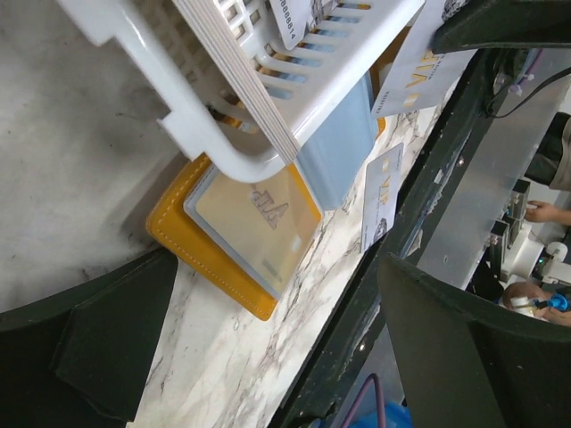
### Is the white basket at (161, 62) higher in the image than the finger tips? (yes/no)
Yes.

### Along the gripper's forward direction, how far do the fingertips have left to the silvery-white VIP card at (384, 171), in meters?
About 0.13 meters.

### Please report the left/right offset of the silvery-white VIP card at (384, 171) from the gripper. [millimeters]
Maybe 83 millimeters to the right.

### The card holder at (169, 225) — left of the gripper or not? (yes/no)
Yes

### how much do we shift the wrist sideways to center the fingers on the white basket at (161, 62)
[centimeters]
2 centimeters to the left.

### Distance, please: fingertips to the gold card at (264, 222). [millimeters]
Looks like 24 millimeters.

